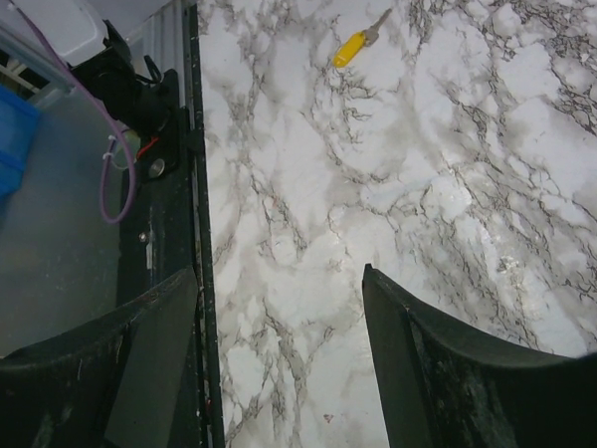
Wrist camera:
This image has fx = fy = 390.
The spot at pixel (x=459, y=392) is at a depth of 64 millimeters.
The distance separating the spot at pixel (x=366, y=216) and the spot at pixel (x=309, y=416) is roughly 183 millimeters.
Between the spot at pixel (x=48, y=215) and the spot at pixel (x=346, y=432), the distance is 608 millimeters.
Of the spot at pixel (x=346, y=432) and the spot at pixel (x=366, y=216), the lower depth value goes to the spot at pixel (x=346, y=432).
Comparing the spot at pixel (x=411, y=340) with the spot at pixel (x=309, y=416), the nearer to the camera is the spot at pixel (x=411, y=340).
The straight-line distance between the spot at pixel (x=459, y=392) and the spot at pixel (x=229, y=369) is 350 millimeters.
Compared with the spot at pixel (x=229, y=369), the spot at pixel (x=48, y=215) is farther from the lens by 276 millimeters.
